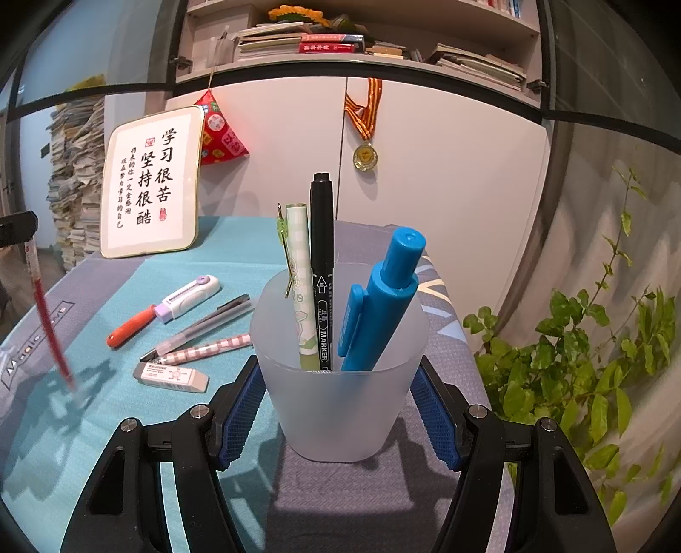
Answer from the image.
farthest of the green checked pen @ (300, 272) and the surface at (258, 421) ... surface at (258, 421)
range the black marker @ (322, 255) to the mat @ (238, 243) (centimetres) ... 29.0
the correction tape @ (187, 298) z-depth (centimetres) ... 22.8
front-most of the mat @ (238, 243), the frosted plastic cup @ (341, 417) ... frosted plastic cup
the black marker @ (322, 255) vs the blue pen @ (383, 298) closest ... blue pen
